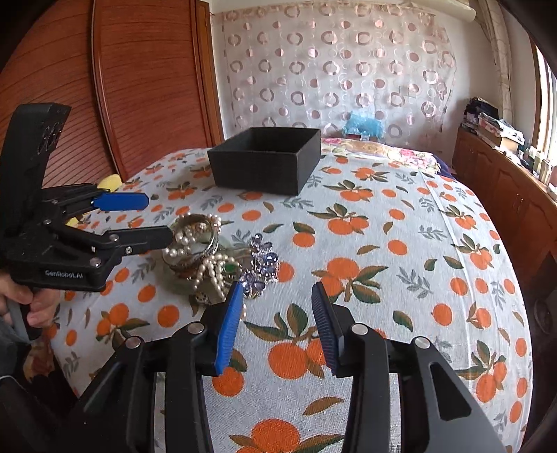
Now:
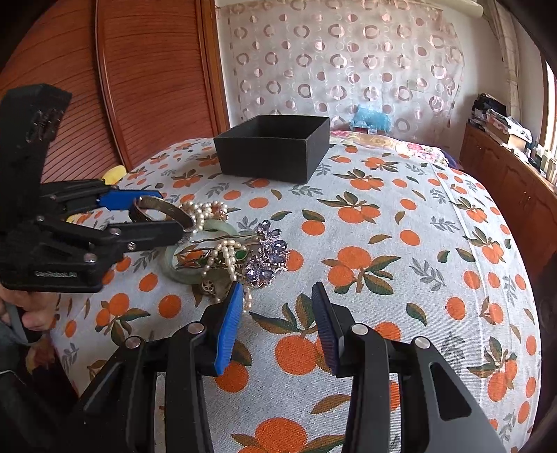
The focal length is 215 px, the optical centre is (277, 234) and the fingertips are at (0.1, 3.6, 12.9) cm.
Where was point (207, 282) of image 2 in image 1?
[201, 294]
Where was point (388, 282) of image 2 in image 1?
[376, 291]
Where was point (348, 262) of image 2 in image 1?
[337, 273]
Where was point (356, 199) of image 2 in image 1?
[346, 210]
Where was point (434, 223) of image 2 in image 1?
[422, 232]
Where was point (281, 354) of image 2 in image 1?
[274, 360]
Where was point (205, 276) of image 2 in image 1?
[200, 287]
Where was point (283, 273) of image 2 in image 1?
[275, 284]
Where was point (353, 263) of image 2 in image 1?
[342, 274]
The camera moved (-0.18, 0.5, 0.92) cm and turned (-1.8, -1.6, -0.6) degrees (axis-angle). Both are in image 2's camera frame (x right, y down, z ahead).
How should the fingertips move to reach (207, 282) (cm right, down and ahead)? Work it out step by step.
In image 1: (201, 294)
Lens distortion: small
With the camera's turn undone = (201, 294) rotated by (1.8, 1.6, 0.6) degrees = (208, 286)
Disparity in y = 286 - 282 = 4 px, too small to triangulate
Estimated depth ≈ 15.1 cm
Right of the camera ≈ -5.2 cm
Down from the camera ≈ 3.5 cm
Offset = (right, down, depth) - fingertips = (-5.2, 3.5, 15.1) - (0.1, 3.6, 12.9) = (-5.3, -0.1, 2.2) cm
Between the fingers? no
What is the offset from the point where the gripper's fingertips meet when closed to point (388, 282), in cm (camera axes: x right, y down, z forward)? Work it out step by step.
In image 1: (376, 291)
Lens distortion: too large to triangulate
Estimated depth ≈ 14.3 cm
Right of the camera ≈ 8.3 cm
Down from the camera ≈ 3.5 cm
Offset = (right, down, depth) - fingertips = (8.3, 3.5, 14.3) - (0.1, 3.6, 12.9) = (8.2, -0.1, 1.4) cm
Between the fingers? no
